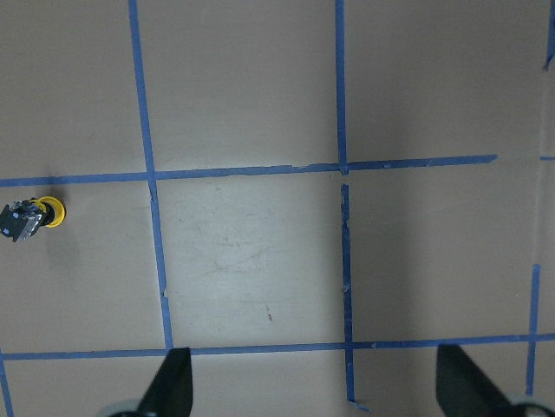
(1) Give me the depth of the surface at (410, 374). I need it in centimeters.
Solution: The z-distance from the camera to the surface at (410, 374) is 54.0 centimeters.
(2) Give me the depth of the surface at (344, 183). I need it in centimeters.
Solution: The z-distance from the camera to the surface at (344, 183) is 49.1 centimeters.
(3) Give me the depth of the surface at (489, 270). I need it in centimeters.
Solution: The z-distance from the camera to the surface at (489, 270) is 50.9 centimeters.
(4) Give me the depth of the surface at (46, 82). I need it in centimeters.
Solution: The z-distance from the camera to the surface at (46, 82) is 47.5 centimeters.
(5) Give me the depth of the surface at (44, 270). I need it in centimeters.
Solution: The z-distance from the camera to the surface at (44, 270) is 52.2 centimeters.
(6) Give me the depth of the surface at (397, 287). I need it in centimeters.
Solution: The z-distance from the camera to the surface at (397, 287) is 51.6 centimeters.
